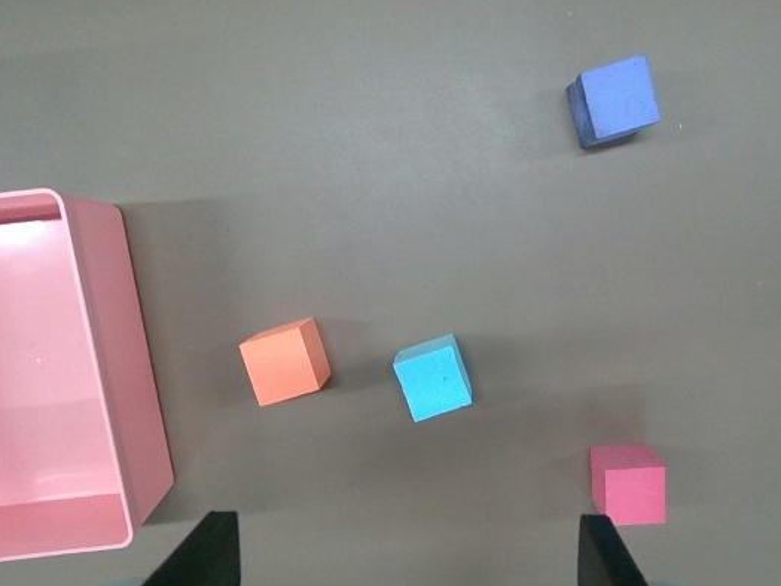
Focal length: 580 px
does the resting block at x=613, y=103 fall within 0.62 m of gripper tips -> yep
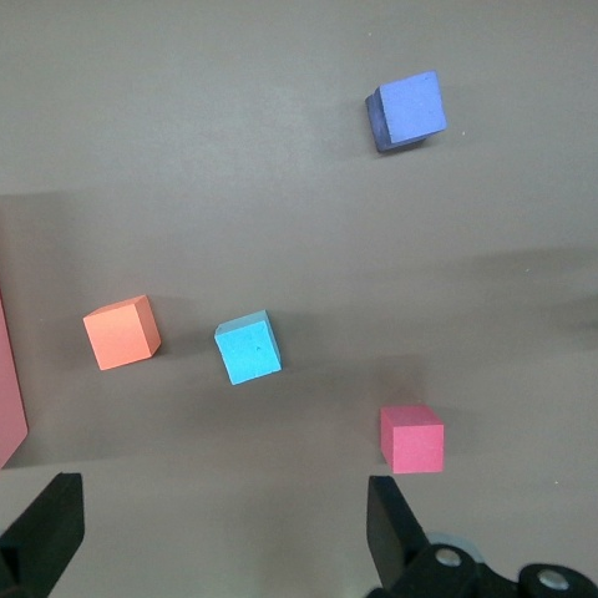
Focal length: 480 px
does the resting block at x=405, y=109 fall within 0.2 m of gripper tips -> nope
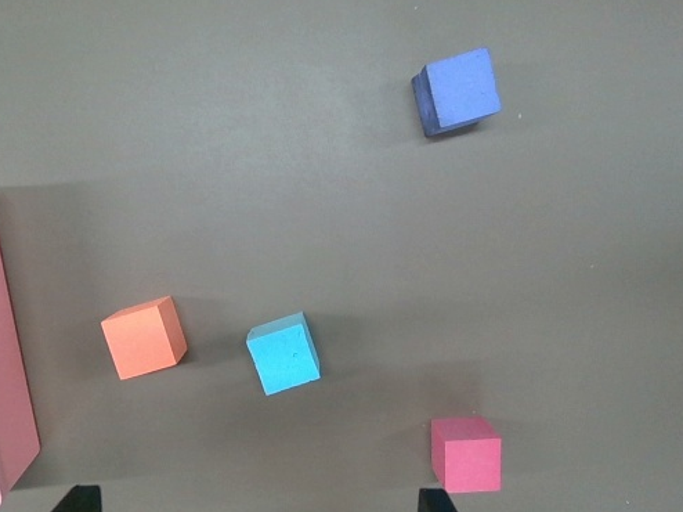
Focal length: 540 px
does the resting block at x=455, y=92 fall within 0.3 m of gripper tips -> nope
